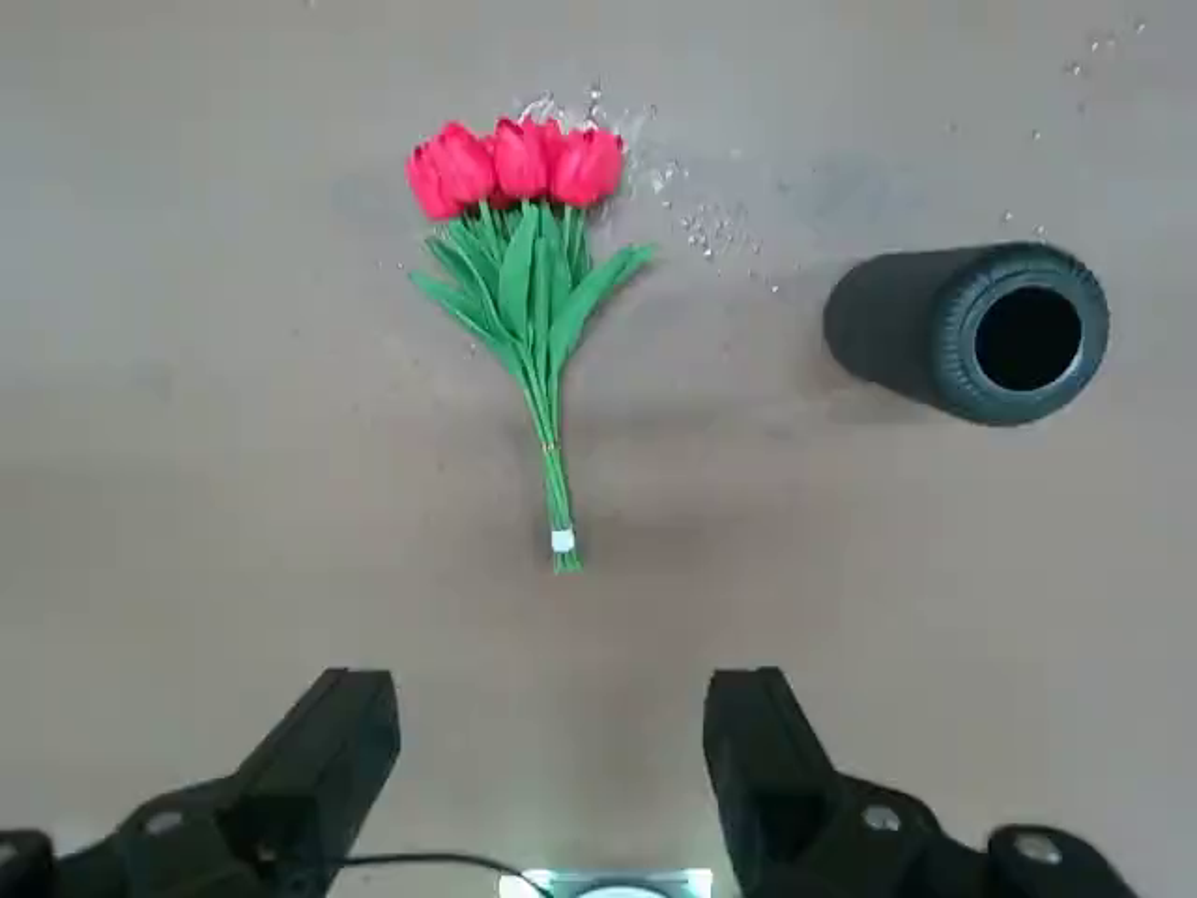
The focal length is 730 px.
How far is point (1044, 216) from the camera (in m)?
0.529
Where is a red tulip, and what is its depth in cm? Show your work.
Position in the image: (588, 163)
Edge pixels: (581, 204), (593, 130)
Span in pixels = √((593 − 581)² + (204 − 130)²) = 75 px
Actual span ≈ 5.0 cm
Distance from the camera = focal length × actual span / span in pixels = 730 × 5.0 / 75 = 48.7 cm
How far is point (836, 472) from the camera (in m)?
0.574
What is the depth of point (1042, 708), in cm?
62.3
